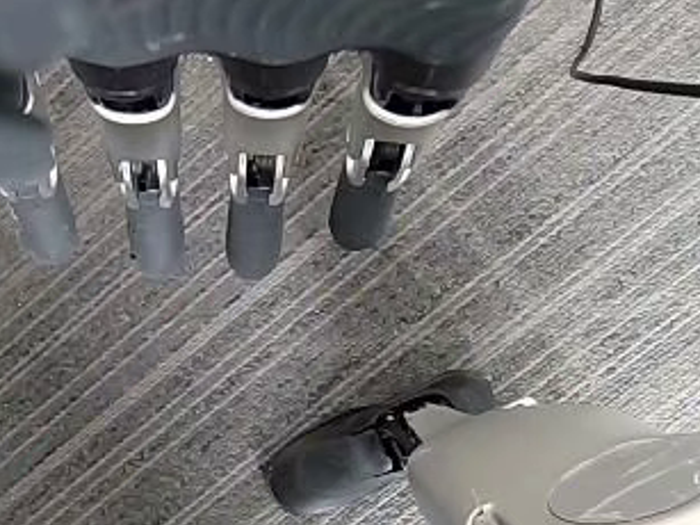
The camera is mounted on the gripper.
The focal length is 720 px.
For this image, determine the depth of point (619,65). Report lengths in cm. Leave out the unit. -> 61.2
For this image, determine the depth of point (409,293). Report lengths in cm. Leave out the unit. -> 58.1
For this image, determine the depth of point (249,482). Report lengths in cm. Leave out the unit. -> 55.6
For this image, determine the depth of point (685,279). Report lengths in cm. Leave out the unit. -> 59.8
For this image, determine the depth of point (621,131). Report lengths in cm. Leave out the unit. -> 60.7
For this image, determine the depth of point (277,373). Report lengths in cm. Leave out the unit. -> 56.7
